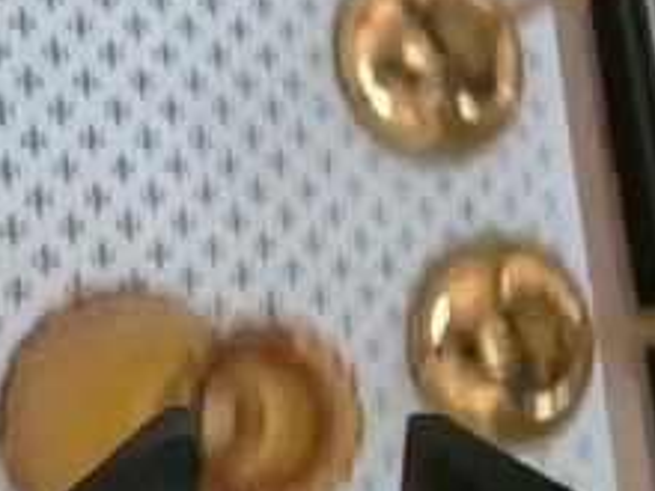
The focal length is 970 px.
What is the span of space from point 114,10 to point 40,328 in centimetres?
8.7

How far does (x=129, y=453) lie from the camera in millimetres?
89

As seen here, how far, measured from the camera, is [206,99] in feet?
0.873

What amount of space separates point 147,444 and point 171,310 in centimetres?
15.8

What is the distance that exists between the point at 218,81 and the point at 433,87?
74mm

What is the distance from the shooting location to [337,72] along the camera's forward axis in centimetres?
29.5

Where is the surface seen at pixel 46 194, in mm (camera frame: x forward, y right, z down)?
(239, -72, -13)

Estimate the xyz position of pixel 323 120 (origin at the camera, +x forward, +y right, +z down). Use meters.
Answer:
(0.289, -0.002, -0.037)

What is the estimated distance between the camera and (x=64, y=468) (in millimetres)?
220

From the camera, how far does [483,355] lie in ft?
0.984

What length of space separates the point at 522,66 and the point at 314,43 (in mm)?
77

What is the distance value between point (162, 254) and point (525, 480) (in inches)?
6.98

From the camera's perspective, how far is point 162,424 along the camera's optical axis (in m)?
0.098

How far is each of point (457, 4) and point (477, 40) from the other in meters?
0.013

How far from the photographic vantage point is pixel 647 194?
532 millimetres

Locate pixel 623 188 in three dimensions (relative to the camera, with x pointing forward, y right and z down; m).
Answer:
(0.537, 0.154, -0.029)

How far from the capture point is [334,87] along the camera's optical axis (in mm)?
294

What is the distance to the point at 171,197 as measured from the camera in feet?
0.838
